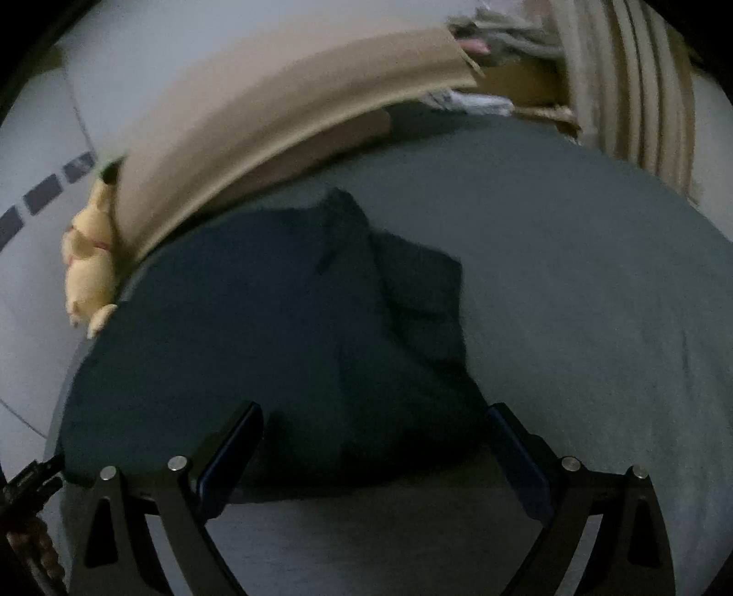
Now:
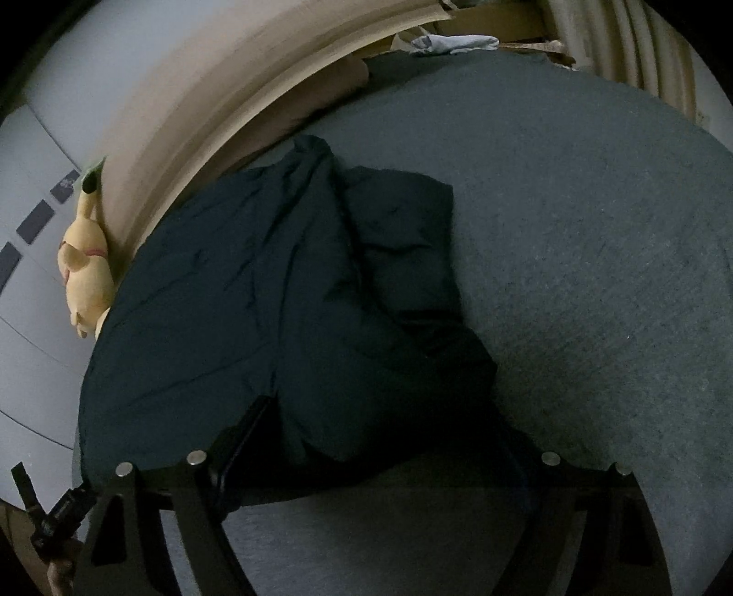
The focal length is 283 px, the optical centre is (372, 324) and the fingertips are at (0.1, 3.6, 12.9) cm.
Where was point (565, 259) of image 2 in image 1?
[547, 334]
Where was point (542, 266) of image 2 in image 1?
[528, 339]
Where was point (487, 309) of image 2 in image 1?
[485, 368]
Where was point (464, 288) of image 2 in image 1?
[467, 349]
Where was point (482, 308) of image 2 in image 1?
[480, 365]
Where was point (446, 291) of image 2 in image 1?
[455, 348]
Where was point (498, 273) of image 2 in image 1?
[494, 341]
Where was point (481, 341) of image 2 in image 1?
[478, 388]
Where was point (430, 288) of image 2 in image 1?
[444, 344]
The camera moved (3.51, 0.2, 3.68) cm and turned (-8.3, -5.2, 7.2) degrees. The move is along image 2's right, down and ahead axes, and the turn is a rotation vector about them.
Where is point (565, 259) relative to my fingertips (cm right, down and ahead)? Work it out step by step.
Same point in image 1: (547, 334)
Lens distortion: too large to triangulate
Depth ≈ 13.5 cm
Right of the camera ≈ 11.4 cm
Down from the camera ≈ -3.9 cm
Offset = (right, down, depth) − fingertips = (11.4, -3.9, 13.5) − (0.1, 3.6, 12.9) = (11.3, -7.5, 0.6) cm
Is that point where the fingertips would close? no
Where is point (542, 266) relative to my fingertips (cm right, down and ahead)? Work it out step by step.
Same point in image 1: (528, 339)
Lens distortion: large, but it has little effect on this depth
Without the rotation = (528, 339) rotated by (8.3, 5.2, -7.2) degrees = (563, 275)
Shift in x = 563 − 542 = 21 px
Pixels from centre = 563 − 372 = 191 px
Depth = (focal length × move right − pixels from centre × move ahead) / shift = (283 × 3.51 − 191 × 3.68) / 21 = (993.33 − 702.88) / 21 = 290.45 / 21 = 13.8 cm
Right of the camera ≈ 9.7 cm
Down from the camera ≈ -3.4 cm
Offset = (right, down, depth) − fingertips = (9.7, -3.4, 13.8) − (0.1, 3.6, 12.9) = (9.6, -7.0, 0.9) cm
Is that point where the fingertips would close? no
